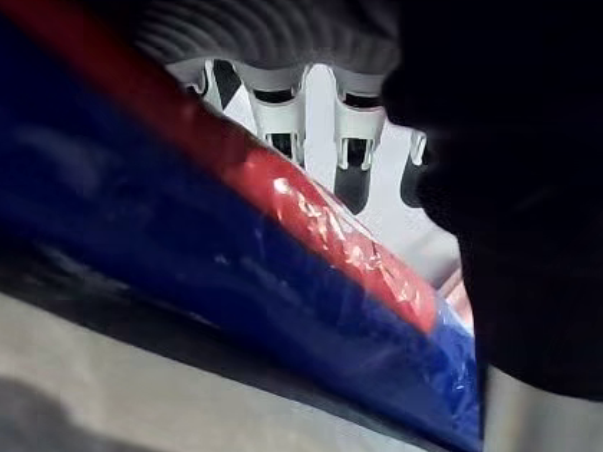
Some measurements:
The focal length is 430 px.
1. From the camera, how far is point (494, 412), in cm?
6.9
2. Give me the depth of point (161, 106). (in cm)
8.6
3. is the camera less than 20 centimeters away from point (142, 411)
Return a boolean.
True
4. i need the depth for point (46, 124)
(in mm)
81
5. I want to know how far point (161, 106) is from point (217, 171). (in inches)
0.6
